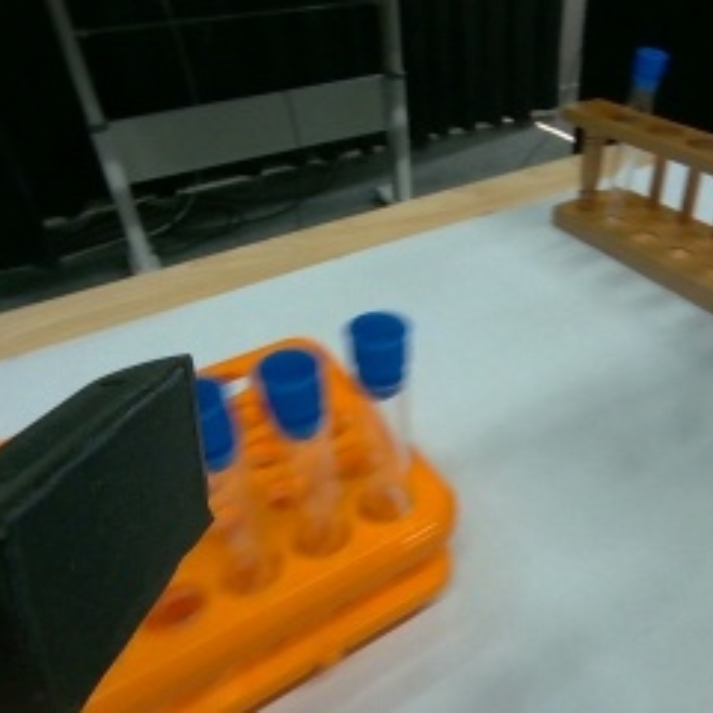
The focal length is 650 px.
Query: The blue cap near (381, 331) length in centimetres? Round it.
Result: 2 cm
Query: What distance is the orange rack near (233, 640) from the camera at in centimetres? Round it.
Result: 17 cm
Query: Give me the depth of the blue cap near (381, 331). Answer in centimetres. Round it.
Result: 17 cm
